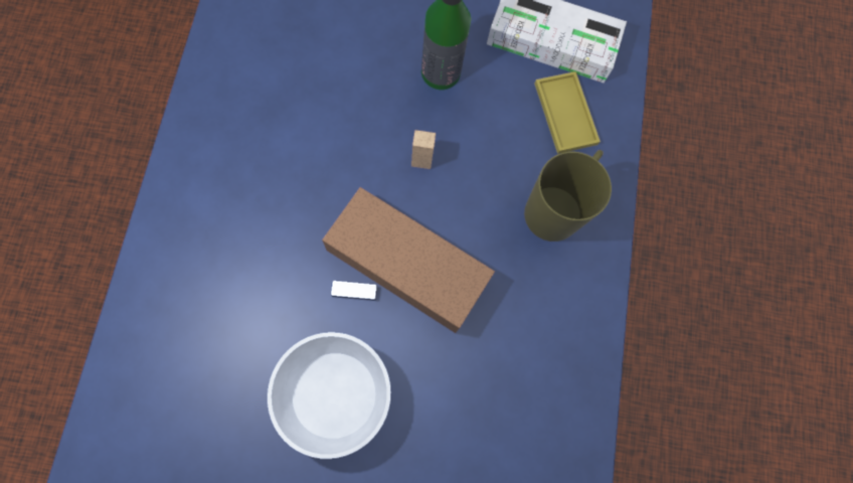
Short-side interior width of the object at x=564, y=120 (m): 0.058 m
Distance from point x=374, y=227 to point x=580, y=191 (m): 0.310 m
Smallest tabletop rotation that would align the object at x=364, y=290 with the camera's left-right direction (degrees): 5 degrees
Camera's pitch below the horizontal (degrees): 74 degrees
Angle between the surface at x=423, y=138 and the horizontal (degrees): 0 degrees
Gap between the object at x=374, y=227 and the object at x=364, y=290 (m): 0.004 m
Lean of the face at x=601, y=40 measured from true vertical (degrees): 90 degrees
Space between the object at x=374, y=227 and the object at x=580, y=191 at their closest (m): 0.097 m
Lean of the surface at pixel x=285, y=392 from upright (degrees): 18 degrees
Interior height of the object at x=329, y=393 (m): 0.065 m
